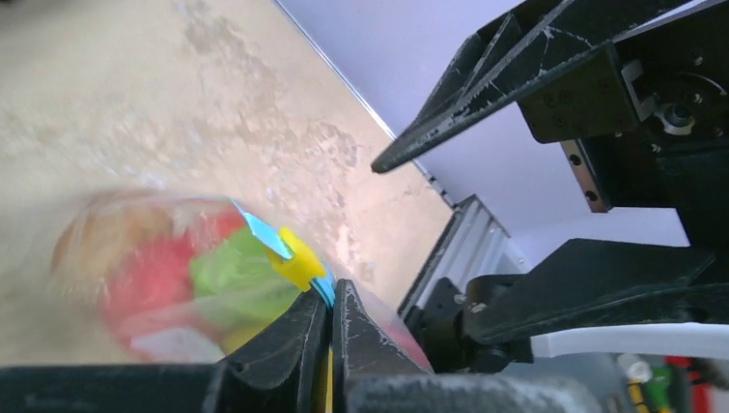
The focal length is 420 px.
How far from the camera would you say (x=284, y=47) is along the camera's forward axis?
59.1cm

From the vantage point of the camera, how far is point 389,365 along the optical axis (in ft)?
0.244

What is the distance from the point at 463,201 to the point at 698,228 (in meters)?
0.558

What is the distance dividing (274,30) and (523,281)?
1.740 ft

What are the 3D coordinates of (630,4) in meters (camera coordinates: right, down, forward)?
(0.075, -0.057, 0.120)

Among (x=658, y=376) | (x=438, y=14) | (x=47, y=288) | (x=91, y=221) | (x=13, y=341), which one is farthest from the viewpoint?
(x=658, y=376)

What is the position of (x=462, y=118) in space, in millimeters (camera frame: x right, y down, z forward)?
(34, -30, 145)

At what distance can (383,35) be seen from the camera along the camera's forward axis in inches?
25.00

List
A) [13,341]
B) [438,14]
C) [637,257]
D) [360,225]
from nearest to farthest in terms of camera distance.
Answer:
[637,257] < [13,341] < [360,225] < [438,14]

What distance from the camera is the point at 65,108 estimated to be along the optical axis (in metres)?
0.369

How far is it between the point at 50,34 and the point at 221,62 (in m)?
0.171

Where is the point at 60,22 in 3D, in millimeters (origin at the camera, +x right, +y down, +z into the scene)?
(-299, -180, 402)

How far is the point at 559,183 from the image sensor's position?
63.2 centimetres

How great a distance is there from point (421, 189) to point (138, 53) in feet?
1.348

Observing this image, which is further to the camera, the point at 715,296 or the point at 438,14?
the point at 438,14

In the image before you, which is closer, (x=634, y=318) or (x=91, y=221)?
(x=634, y=318)

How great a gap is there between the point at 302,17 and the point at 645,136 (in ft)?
2.033

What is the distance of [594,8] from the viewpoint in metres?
0.124

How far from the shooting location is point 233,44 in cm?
53.3

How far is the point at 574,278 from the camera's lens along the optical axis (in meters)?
0.176

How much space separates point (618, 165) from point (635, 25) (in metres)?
0.086

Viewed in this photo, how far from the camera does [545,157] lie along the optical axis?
622 millimetres

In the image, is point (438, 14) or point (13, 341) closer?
point (13, 341)
